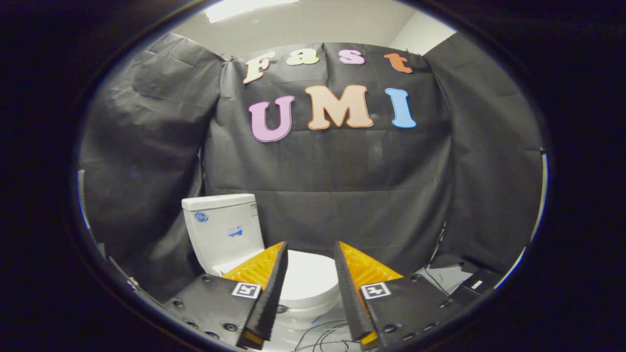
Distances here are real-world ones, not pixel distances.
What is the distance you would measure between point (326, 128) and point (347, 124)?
0.361ft

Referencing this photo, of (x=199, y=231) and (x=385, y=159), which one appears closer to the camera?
(x=199, y=231)

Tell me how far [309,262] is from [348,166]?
0.539 metres

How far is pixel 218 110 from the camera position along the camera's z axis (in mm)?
843

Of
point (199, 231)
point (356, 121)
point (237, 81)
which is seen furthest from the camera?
point (237, 81)

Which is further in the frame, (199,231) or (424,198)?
(424,198)

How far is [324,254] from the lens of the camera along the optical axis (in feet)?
2.727

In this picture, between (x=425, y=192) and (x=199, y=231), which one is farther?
(x=425, y=192)

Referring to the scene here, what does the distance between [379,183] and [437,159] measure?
1.354ft

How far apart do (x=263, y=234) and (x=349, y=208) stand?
0.525 metres

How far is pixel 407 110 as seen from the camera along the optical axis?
27.80 inches

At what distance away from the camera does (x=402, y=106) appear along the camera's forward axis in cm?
70.6

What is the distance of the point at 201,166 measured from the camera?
33.52 inches

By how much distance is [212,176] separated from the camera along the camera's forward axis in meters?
0.884

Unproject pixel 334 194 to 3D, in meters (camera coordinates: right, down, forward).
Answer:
(0.090, 0.072, 0.806)

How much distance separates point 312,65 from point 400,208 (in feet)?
3.622

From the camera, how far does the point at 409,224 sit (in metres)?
0.760

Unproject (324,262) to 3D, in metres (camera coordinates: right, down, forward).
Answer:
(0.028, 0.346, 0.532)

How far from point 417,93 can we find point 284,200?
109.4cm

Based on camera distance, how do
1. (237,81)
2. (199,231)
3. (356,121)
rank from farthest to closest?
(237,81) > (356,121) > (199,231)

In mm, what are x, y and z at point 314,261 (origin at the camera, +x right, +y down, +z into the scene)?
(-7, 344, 537)

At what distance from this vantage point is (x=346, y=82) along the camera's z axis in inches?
28.50

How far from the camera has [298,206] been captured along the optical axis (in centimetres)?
83.2
